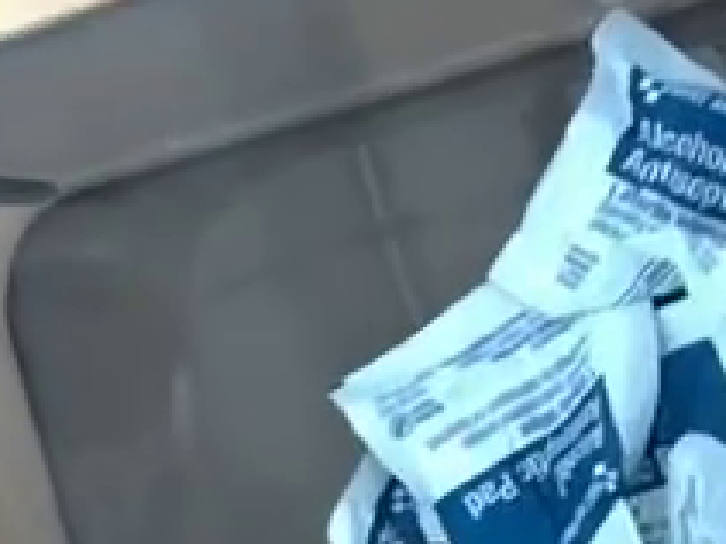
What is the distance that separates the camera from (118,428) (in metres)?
0.198

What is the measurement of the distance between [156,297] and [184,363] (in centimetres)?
1.2

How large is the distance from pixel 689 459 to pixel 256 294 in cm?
7.7

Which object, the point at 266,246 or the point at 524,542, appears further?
the point at 266,246

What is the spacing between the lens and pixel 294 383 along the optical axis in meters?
0.184

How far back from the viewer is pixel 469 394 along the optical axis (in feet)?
0.521

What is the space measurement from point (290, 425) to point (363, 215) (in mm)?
36

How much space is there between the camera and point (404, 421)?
0.525 ft

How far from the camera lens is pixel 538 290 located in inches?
6.17

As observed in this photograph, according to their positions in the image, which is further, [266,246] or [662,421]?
[266,246]

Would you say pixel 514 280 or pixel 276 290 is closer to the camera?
pixel 514 280

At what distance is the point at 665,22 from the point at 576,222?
32 millimetres

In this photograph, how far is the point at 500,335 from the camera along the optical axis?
6.26 inches

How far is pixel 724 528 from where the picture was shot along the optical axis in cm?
12.9

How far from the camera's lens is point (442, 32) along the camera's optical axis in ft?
0.562

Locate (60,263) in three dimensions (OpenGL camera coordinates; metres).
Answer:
(-0.050, 0.001, -0.200)

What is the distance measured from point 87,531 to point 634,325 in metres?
0.106

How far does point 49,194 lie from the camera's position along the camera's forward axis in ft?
0.657

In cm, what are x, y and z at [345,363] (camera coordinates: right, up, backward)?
(-0.2, -1.5, -18.0)

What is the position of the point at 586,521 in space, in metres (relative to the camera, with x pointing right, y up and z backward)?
(0.031, -0.034, -0.149)

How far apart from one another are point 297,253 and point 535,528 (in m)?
0.059
